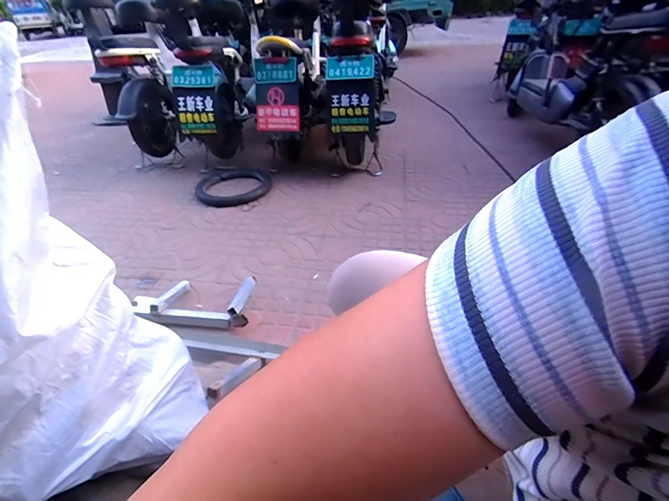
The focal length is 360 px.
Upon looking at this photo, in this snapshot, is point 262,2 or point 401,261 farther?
point 262,2

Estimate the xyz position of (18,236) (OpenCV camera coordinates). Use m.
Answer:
(-0.363, -0.016, 0.411)

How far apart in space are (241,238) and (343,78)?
29.13 inches

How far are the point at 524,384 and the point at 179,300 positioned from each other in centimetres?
106.8

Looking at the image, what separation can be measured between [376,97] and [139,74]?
48.29 inches

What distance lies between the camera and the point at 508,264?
0.123 m

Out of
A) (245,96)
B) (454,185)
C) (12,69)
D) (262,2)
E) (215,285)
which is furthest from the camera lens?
(262,2)

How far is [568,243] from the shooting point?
11.5 centimetres

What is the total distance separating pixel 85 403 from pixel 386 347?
56.7 cm

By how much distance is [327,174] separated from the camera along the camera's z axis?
1828 mm

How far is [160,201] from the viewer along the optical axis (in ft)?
5.301

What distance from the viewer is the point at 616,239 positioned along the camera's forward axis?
0.110m

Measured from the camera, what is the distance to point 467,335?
12.4 centimetres

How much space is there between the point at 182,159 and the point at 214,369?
1446 mm

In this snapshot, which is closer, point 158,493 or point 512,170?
point 158,493

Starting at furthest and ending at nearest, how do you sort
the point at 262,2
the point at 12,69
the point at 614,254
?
the point at 262,2 > the point at 12,69 > the point at 614,254

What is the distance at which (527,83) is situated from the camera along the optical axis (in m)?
2.144

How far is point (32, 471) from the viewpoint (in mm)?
476

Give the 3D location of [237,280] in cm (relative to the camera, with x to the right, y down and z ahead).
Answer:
(-31.2, 9.6, 115.0)

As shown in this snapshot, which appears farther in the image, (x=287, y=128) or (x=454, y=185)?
(x=454, y=185)

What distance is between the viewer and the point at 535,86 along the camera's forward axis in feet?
6.743

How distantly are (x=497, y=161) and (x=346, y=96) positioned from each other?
998 mm

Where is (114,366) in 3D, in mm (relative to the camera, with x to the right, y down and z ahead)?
(-339, 179, 551)
